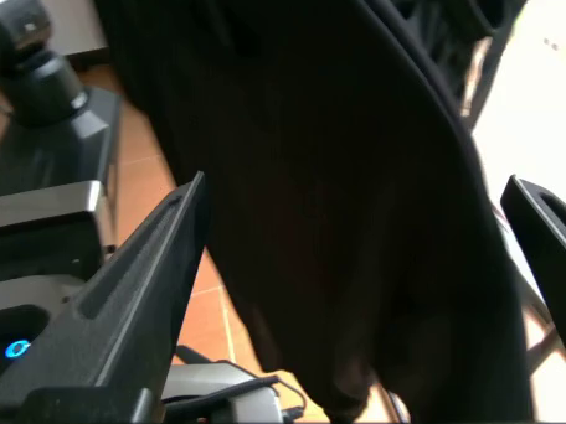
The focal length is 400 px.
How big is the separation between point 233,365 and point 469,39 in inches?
32.23

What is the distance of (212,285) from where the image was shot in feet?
4.423

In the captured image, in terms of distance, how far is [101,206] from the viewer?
48.0cm

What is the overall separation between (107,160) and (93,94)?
0.416ft

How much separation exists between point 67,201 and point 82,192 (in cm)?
1.8

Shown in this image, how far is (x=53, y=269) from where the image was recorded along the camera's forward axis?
1.441 feet

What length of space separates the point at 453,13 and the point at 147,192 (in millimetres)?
1464

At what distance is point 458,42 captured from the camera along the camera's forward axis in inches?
16.99

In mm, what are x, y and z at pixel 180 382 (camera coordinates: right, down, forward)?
(-225, 381, 922)

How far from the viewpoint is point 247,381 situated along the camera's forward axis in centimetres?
89.4

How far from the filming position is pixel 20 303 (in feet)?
1.316

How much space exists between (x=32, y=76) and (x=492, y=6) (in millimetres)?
563

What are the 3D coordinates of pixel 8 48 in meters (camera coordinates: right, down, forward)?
(-0.316, -0.189, 0.494)

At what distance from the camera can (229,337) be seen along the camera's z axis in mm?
1216

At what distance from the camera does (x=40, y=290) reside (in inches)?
16.11

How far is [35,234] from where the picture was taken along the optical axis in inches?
18.02

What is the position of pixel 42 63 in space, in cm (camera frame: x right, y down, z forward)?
(-29.6, -18.5, 52.6)
